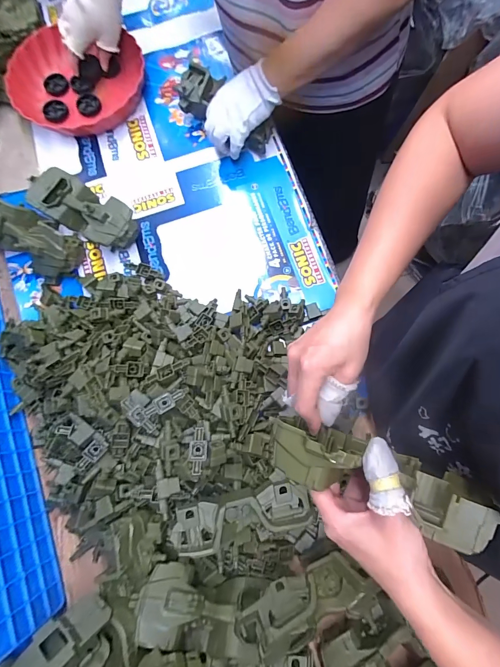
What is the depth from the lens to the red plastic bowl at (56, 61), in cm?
63.5
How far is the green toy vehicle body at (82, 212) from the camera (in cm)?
54.8
